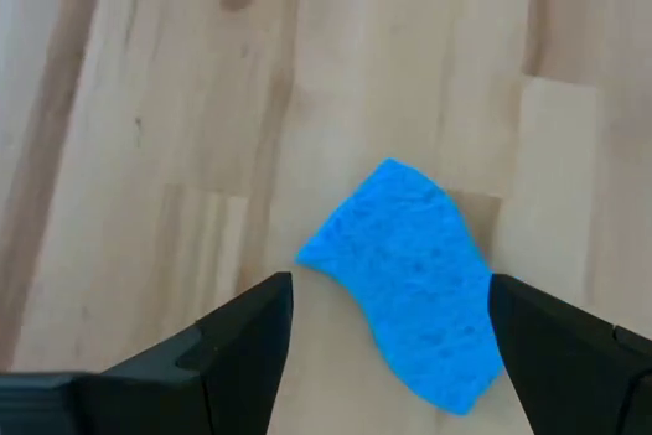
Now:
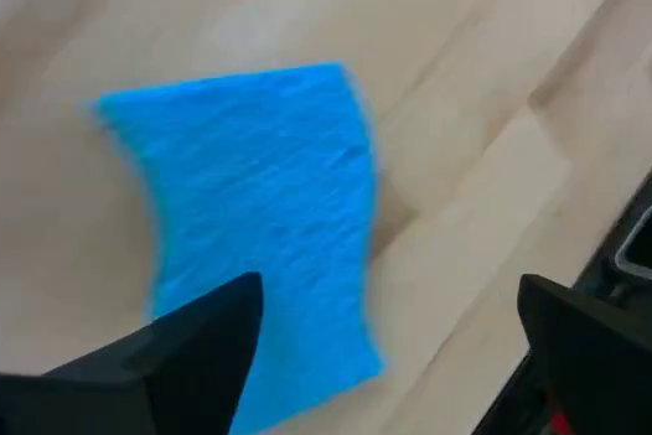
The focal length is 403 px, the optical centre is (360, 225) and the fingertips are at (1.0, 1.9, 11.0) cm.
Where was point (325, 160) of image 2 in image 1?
[416, 211]
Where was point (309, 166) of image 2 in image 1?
[409, 220]
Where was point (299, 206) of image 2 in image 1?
[418, 245]
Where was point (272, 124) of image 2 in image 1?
[375, 215]
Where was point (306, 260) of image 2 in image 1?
[444, 274]
